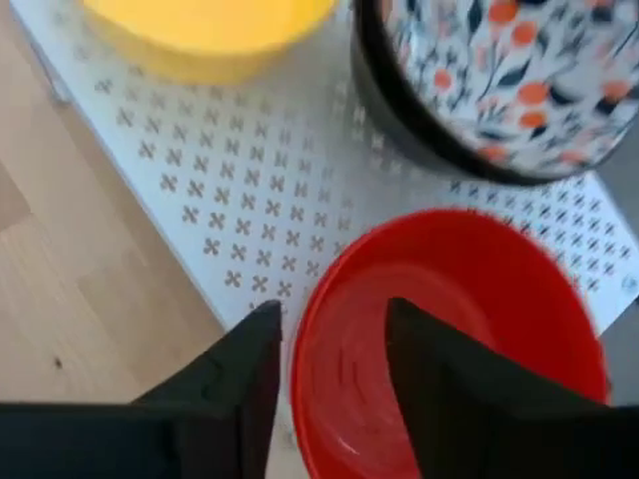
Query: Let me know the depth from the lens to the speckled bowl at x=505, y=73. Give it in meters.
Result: roughly 0.206 meters
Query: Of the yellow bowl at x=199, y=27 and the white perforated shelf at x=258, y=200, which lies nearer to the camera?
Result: the yellow bowl
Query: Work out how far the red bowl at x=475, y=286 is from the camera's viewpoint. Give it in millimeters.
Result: roughly 194 millimeters
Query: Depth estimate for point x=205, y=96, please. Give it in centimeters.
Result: roughly 18.3 centimeters
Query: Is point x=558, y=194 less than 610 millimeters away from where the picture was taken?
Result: yes
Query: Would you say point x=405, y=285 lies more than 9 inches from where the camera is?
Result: no
